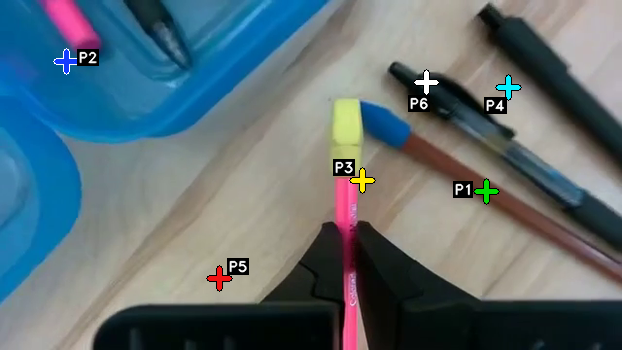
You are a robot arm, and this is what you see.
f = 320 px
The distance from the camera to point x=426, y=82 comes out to 12 cm.
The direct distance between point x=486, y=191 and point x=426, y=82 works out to 5 cm.
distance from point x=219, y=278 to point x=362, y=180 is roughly 7 cm
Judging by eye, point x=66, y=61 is 11 cm from the camera.
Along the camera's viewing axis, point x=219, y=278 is 13 cm out.
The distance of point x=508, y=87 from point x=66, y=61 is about 17 cm.
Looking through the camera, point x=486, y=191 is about 12 cm away.
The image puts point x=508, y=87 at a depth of 12 cm.
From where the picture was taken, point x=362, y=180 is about 13 cm away.
